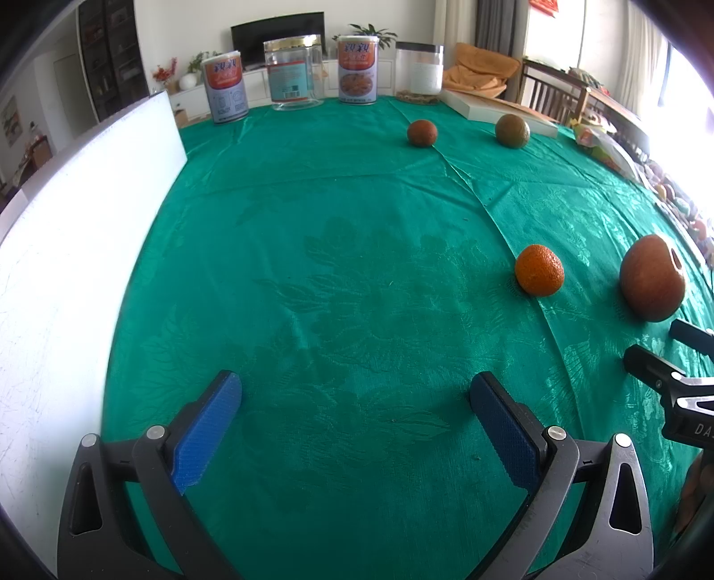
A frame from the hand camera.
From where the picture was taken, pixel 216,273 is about 15 centimeters away.
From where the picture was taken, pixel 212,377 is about 12 centimeters away.
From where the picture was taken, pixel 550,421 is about 10 centimeters away.
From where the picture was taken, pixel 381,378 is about 12 centimeters away.
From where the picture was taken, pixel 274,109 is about 37 centimeters away.
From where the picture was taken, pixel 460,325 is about 13 centimeters away.
